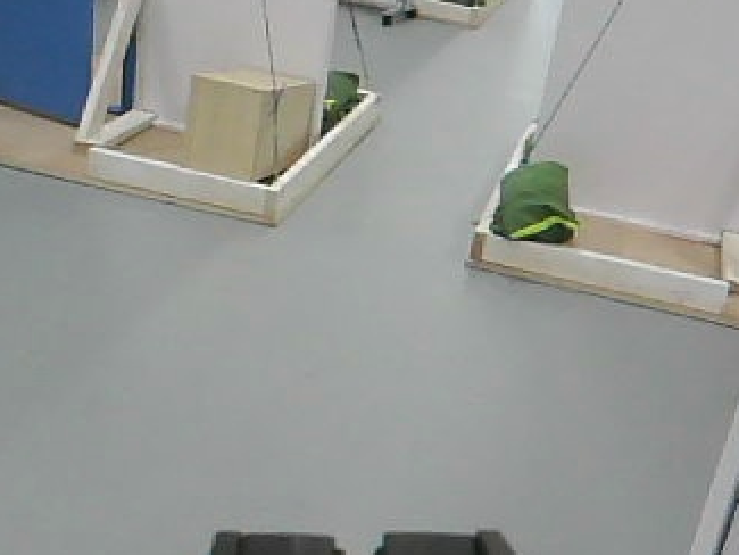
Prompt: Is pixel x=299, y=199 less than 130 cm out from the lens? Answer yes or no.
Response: no

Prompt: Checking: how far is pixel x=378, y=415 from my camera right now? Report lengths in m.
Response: Somewhere near 2.090 m.

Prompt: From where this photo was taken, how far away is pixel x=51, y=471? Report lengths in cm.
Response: It's roughly 179.2 cm from the lens.

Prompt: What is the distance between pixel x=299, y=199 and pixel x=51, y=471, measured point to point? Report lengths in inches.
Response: That's roughly 57.2 in.

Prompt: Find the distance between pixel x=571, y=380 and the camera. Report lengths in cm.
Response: It's 232.3 cm away.

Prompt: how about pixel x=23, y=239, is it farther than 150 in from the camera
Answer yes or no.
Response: no

